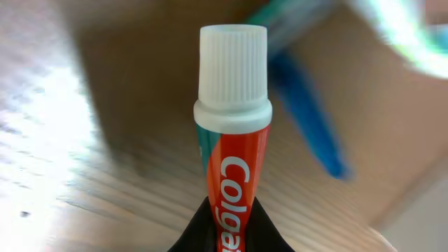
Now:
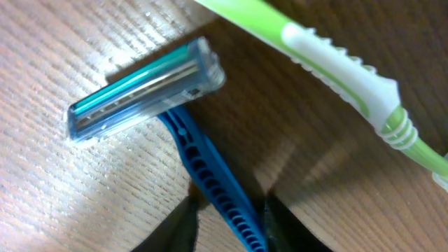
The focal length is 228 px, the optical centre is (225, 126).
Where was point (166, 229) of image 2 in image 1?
on the gripper
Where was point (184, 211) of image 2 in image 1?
on the gripper
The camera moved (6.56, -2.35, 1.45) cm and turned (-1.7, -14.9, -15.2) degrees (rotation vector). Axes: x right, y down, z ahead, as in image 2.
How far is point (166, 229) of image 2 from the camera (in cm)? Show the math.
Same point in image 1: it moves with the camera, so can't triangulate
Depth by eye ≈ 6.5 cm
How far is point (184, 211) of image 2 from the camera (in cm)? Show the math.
Same point in image 1: it moves with the camera, so can't triangulate
Depth by eye ≈ 7.8 cm
